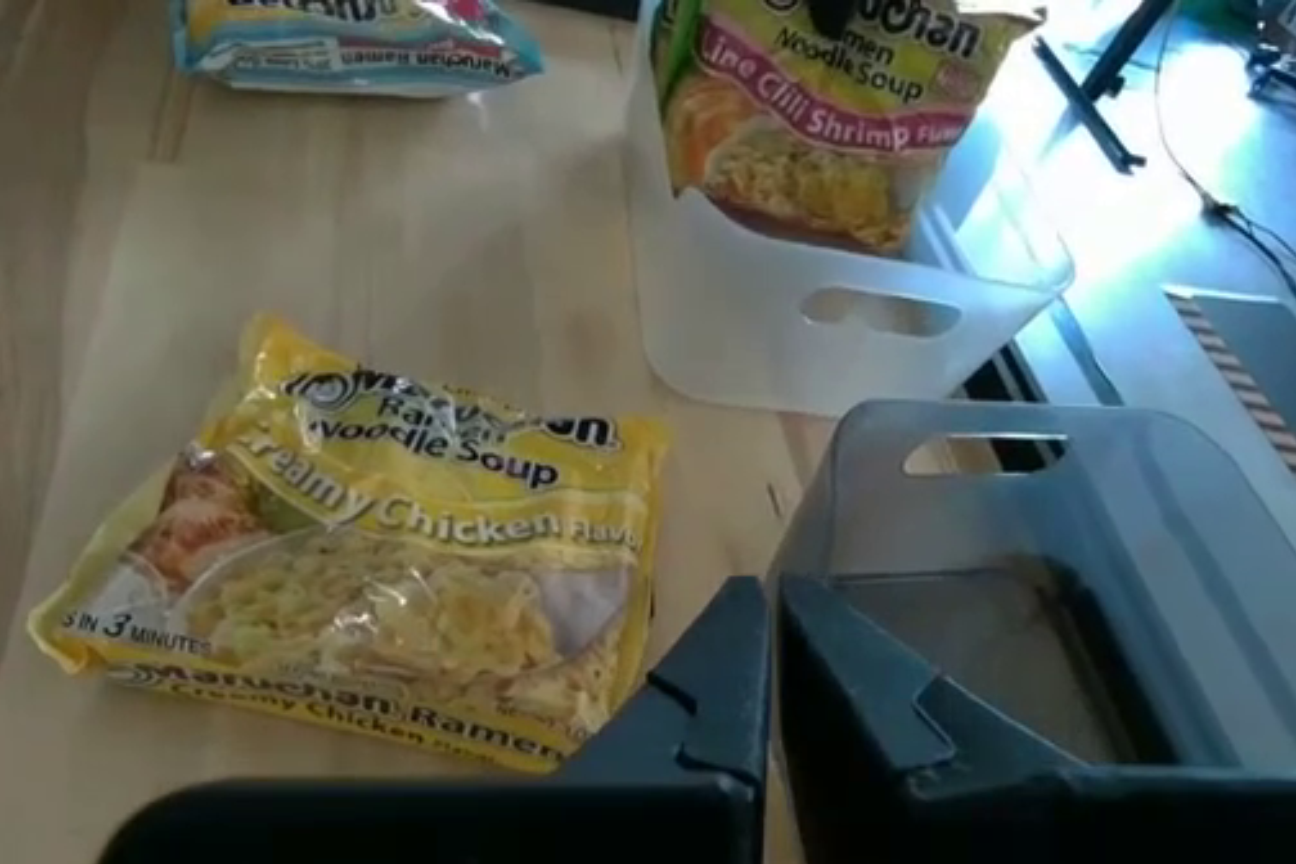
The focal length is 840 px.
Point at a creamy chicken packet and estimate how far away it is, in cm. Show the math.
Position in the image: (363, 579)
Edge pixels: (142, 488), (652, 600)
Span in the image = √((652 - 142)² + (600 - 488)²) = 522 px
Real span ≈ 12.9 cm
Distance = focal length · real span / span in the image = 840 · 12.9 / 522 = 20.8 cm
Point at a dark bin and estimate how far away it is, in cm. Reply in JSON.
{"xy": [1032, 556], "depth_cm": 30.3}
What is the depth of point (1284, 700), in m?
0.24
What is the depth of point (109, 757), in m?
0.19
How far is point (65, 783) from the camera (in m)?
0.18
